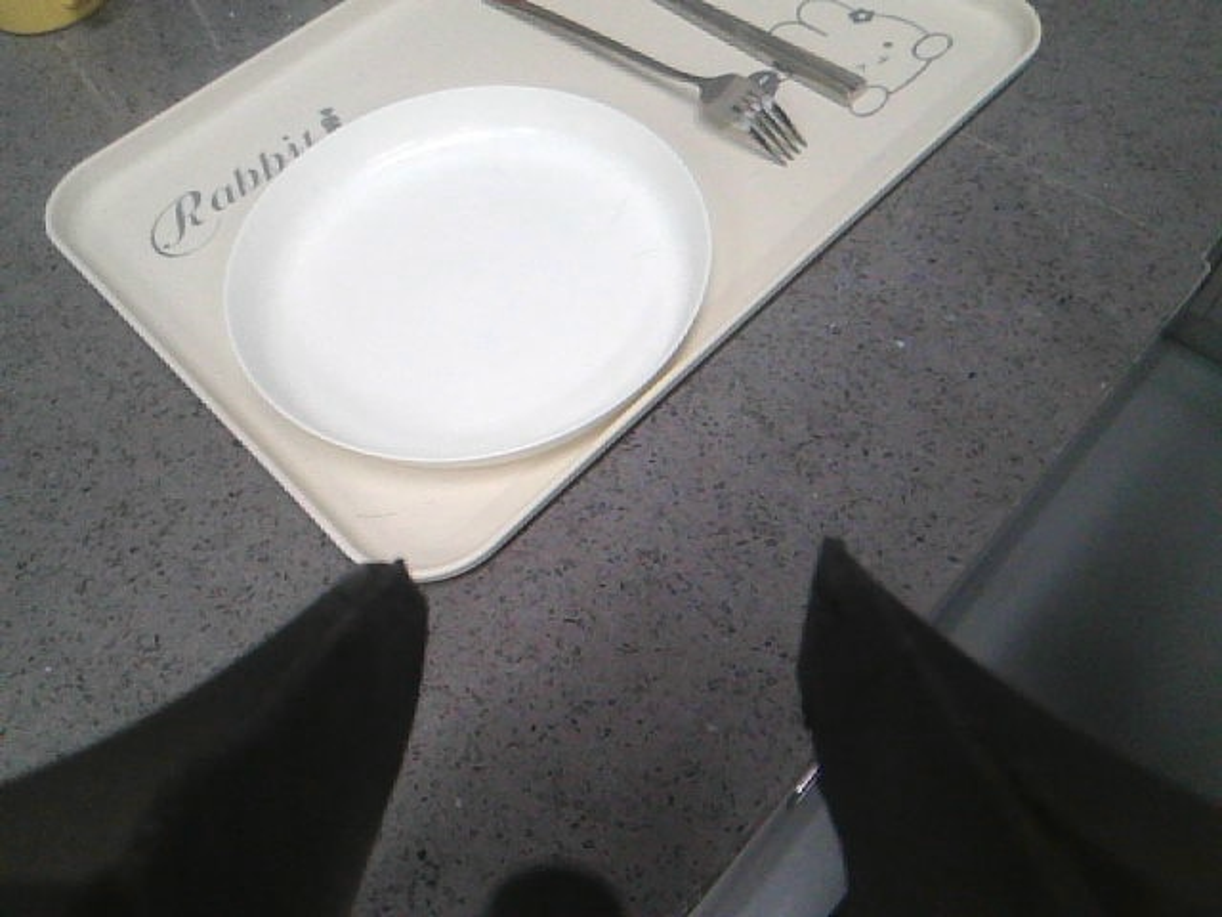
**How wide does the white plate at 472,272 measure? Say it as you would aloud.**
Eighteen centimetres.

